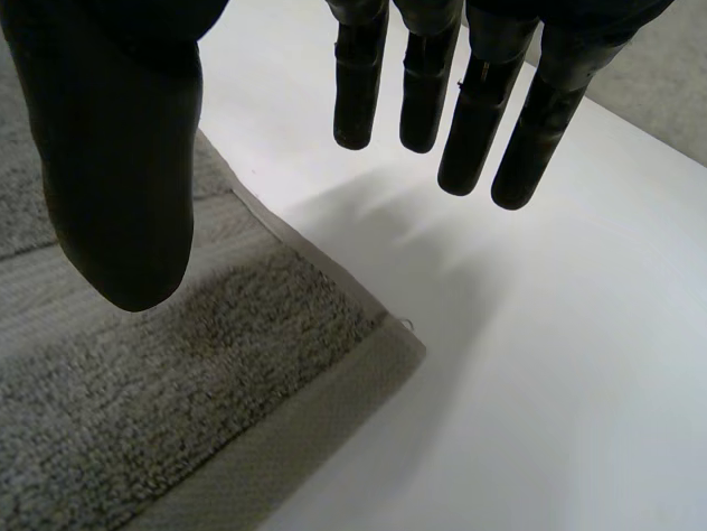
(1) Please report the distance between the lens and the surface at (688, 43). Answer in centimeters. Use a full sentence.
Solution: The depth of the surface at (688, 43) is 44.7 centimeters.
(2) What's the depth of the surface at (661, 76) in this frame? Answer in centimeters. Use a full sentence.
Solution: The depth of the surface at (661, 76) is 47.0 centimeters.
(3) Which object has the greater depth, the surface at (660, 170) or the surface at (619, 115)? Use a full sentence.
Solution: When the surface at (660, 170) and the surface at (619, 115) are compared by camera distance, the farther is the surface at (619, 115).
